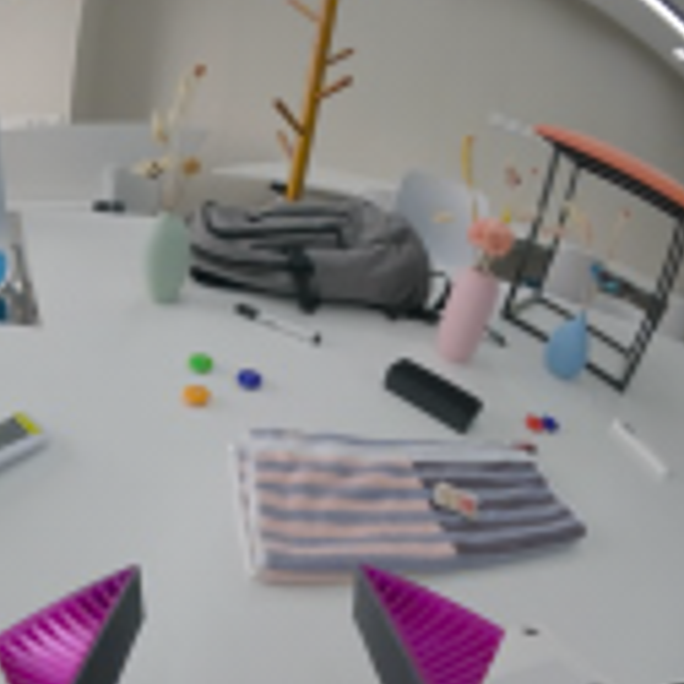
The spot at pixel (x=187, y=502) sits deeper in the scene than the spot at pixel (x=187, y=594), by 79 mm.
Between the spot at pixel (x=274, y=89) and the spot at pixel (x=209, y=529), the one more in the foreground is the spot at pixel (x=209, y=529).
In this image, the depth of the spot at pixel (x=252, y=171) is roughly 2209 mm.
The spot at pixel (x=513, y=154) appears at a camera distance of 2719 mm.
